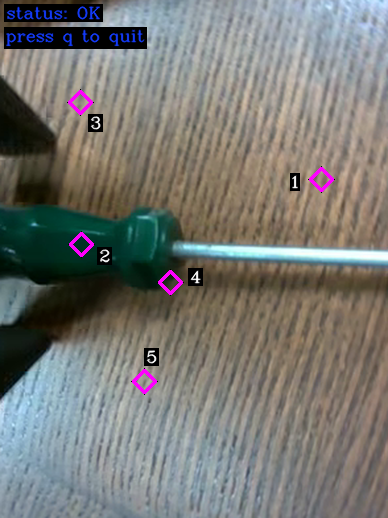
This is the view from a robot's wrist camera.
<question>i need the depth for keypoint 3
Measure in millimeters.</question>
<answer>94</answer>
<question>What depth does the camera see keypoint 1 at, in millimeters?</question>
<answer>79</answer>
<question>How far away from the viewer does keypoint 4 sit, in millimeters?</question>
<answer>88</answer>
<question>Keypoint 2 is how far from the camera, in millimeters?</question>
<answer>79</answer>
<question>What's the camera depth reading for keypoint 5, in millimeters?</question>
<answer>90</answer>
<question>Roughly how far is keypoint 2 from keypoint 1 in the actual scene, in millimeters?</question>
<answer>46</answer>
